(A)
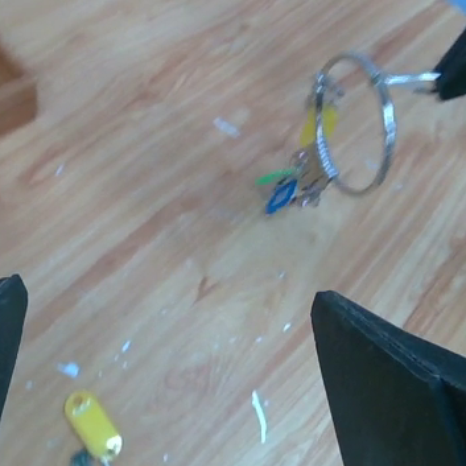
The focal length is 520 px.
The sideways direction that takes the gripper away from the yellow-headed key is right.
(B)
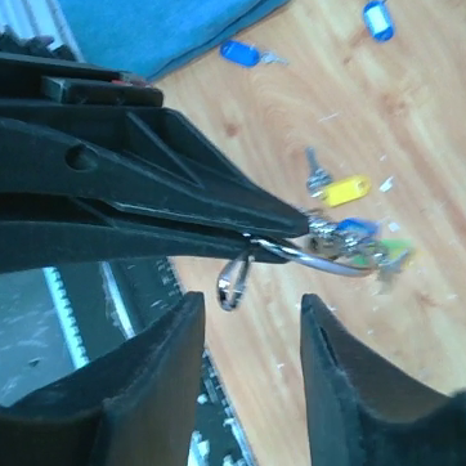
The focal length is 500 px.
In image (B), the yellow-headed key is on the right.
